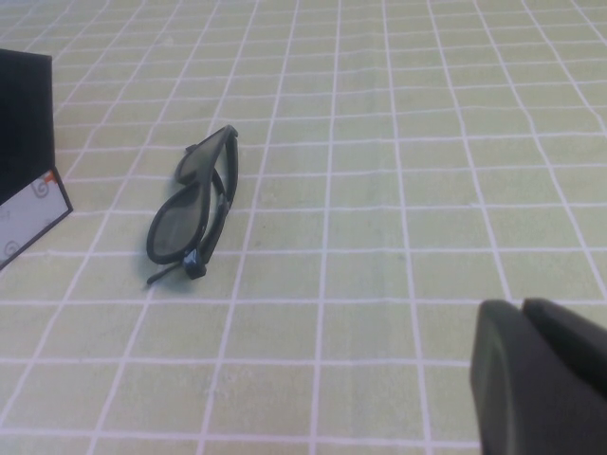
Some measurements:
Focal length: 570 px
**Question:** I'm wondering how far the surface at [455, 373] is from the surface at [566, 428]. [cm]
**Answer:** approx. 21.4 cm

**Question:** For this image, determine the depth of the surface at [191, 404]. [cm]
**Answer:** approx. 27.2 cm

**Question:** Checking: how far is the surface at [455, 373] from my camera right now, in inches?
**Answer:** approx. 10.9 in

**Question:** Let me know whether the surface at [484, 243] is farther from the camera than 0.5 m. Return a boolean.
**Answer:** false

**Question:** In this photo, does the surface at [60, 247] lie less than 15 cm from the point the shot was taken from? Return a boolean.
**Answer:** false

